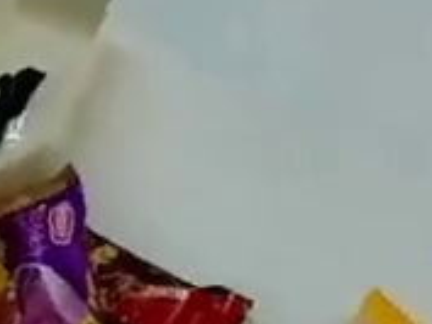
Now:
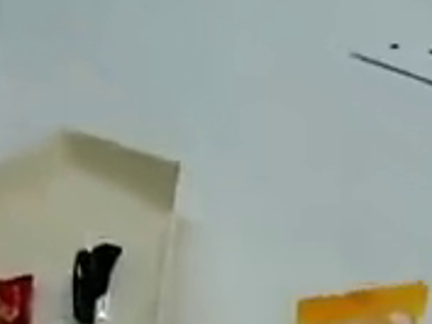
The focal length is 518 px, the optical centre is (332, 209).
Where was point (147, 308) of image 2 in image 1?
[58, 127]
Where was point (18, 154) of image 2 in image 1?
out of view
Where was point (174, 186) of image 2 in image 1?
[104, 11]
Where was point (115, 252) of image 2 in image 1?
[39, 77]
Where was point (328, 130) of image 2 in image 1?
out of view
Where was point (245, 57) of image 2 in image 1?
out of view
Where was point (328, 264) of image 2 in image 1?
[259, 91]
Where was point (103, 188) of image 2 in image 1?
[42, 24]
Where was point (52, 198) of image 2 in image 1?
out of view
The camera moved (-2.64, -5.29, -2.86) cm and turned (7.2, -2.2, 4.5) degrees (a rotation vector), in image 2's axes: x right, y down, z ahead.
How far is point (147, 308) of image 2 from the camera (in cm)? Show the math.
In image 1: (58, 127)
Lens distortion: too large to triangulate
Estimated depth ≈ 25.4 cm
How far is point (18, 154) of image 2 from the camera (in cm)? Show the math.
In image 1: out of view, so can't triangulate
Estimated depth ≈ 31.3 cm
